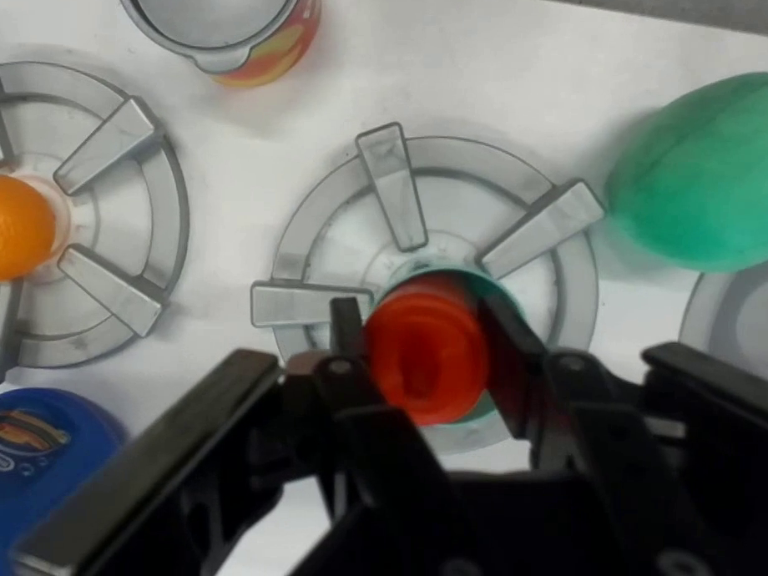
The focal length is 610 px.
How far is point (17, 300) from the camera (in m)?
0.264
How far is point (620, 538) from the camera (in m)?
0.075
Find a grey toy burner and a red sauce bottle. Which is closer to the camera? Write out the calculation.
Grey toy burner: at (305, 305), depth ~ 24.2 cm
Red sauce bottle: at (423, 354), depth ~ 16.5 cm
Compare the depths: 16.5 < 24.2
Closer to the camera: red sauce bottle
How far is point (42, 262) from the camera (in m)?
0.255
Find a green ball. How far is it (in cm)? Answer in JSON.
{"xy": [730, 172], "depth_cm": 19.2}
